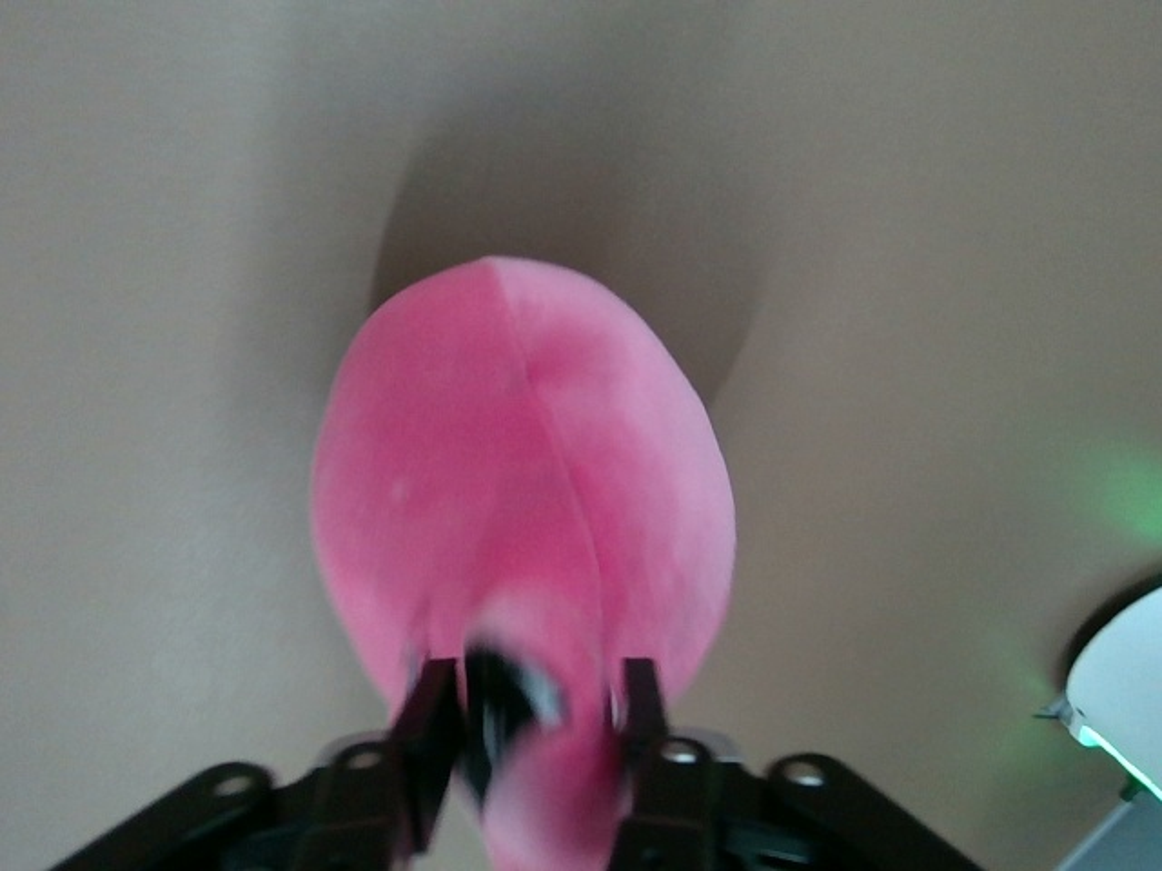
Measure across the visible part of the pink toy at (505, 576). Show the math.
Real size ~ 11.6 cm
Endpoints: (365, 669), (714, 440)
Size in pixels = sqrt((714 - 365)**2 + (669 - 440)**2) = 417 px
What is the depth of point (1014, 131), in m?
0.30
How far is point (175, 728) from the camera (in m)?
0.36
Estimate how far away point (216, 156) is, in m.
0.24
